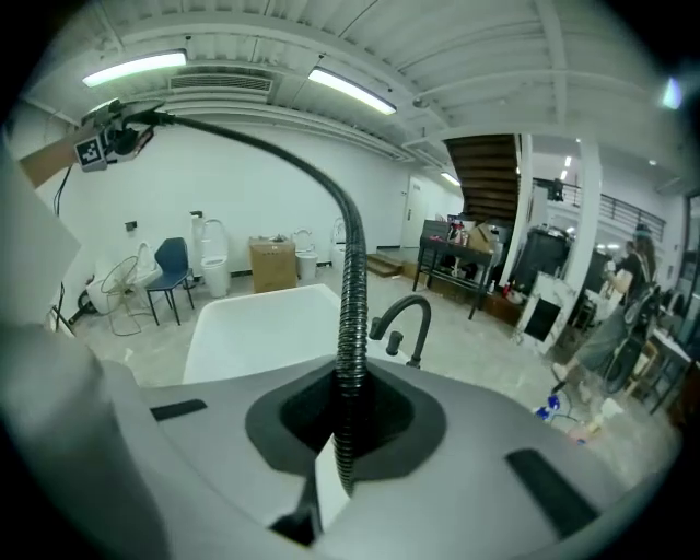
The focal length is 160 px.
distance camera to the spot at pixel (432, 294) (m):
2.47
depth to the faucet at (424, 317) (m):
0.44
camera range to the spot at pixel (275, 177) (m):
2.28
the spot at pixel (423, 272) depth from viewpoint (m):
2.41
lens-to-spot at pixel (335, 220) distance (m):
3.14
